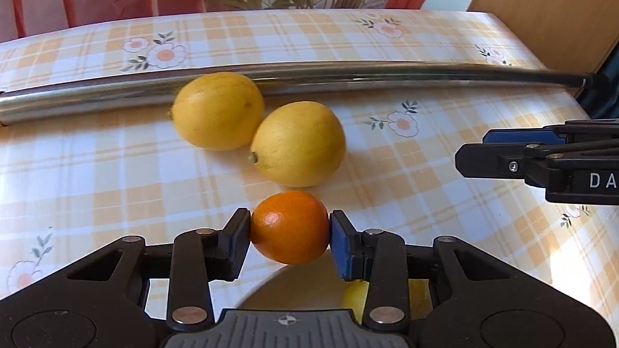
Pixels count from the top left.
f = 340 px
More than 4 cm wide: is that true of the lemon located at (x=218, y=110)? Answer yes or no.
Yes.

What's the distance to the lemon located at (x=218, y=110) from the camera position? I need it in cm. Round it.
The depth is 21 cm.

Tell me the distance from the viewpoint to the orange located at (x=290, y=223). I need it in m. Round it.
Estimated at 0.13 m.

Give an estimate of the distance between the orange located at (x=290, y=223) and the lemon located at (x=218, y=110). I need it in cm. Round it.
I get 10 cm.

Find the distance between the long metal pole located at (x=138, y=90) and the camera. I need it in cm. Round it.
Looks like 24 cm.

